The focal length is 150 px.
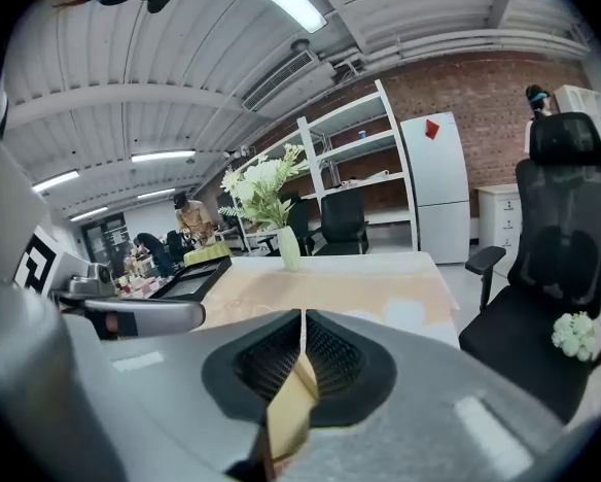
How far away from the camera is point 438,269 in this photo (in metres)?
1.287

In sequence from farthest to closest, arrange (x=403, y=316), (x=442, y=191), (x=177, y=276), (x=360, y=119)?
(x=360, y=119)
(x=442, y=191)
(x=177, y=276)
(x=403, y=316)

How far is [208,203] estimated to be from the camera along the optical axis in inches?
199.98

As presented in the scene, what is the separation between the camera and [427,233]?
1.278 metres

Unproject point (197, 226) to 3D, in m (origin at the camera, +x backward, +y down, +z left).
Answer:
(-2.092, -0.212, 1.556)

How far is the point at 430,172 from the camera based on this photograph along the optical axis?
108.0 centimetres

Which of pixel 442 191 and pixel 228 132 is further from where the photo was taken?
pixel 228 132

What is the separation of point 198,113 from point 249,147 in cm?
106.9

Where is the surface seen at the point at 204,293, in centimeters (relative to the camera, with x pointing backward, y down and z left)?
(-40.2, 15.3, 27.9)

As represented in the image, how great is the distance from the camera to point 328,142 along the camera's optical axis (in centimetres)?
202.5

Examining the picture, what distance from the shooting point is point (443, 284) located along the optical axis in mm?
208

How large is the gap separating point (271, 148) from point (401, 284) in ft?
7.645

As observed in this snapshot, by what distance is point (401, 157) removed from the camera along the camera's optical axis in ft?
3.744

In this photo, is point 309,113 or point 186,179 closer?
point 309,113

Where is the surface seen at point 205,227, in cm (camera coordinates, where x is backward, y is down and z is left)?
(-216.4, -20.2, 145.4)

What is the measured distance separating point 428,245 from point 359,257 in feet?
4.790

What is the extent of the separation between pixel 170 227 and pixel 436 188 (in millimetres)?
7116

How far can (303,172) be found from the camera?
2.368 meters

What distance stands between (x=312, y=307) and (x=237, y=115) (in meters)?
3.343

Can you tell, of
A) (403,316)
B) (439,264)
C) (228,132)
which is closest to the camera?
(403,316)

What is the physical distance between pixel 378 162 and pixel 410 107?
2.751ft

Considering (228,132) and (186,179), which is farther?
(186,179)

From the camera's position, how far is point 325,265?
0.418 meters
